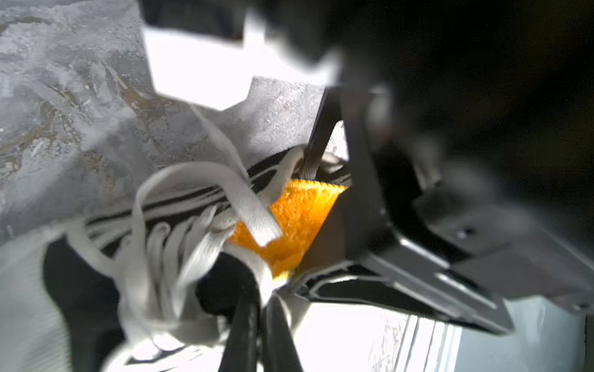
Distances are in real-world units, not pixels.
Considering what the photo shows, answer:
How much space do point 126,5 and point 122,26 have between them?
1.6 cm

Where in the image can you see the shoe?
[86, 289]

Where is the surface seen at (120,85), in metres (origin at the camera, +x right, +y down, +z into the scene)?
(-0.122, -0.065, 0.159)

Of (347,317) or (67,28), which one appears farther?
(347,317)

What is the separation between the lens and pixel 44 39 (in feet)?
0.446

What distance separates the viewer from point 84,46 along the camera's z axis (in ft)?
0.485

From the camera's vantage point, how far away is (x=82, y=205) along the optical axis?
14.6 centimetres

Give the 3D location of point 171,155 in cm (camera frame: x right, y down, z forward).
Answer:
(-9.2, -2.1, 17.6)

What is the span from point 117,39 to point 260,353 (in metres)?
0.198

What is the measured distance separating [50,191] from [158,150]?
6.6 cm

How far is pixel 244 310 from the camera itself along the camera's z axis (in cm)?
8.6

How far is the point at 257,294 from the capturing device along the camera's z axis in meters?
0.100

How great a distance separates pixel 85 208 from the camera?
147mm

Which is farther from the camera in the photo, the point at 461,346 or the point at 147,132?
the point at 461,346

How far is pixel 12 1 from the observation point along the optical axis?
127mm

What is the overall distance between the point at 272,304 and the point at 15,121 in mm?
176

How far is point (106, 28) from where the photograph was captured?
155 millimetres

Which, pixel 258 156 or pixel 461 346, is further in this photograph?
pixel 461 346

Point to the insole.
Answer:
(295, 221)
